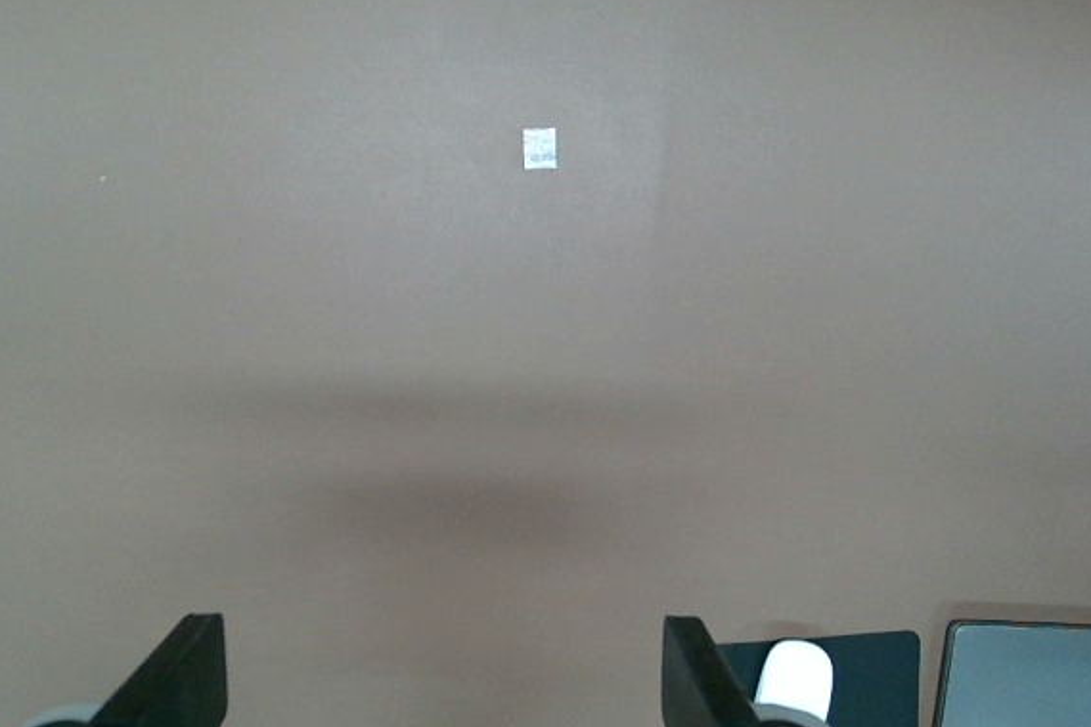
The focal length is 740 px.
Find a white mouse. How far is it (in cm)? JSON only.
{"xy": [793, 670], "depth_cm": 60.1}
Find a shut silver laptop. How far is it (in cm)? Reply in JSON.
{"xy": [1023, 689], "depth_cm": 61.1}
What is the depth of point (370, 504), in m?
0.590
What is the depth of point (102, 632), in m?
0.602
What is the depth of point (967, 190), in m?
0.561
